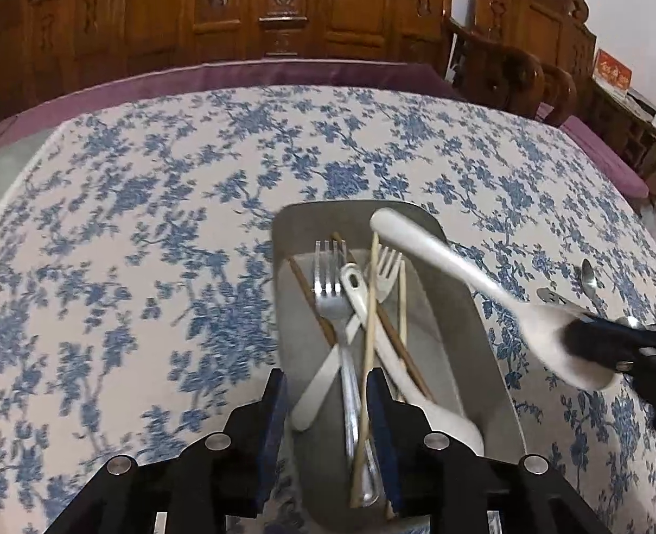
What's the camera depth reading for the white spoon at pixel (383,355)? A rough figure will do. 21 cm
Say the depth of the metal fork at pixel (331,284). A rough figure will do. 23 cm
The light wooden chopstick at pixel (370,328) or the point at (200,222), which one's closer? the light wooden chopstick at pixel (370,328)
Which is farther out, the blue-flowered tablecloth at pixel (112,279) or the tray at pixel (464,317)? the blue-flowered tablecloth
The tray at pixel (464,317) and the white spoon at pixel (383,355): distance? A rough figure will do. 6 cm
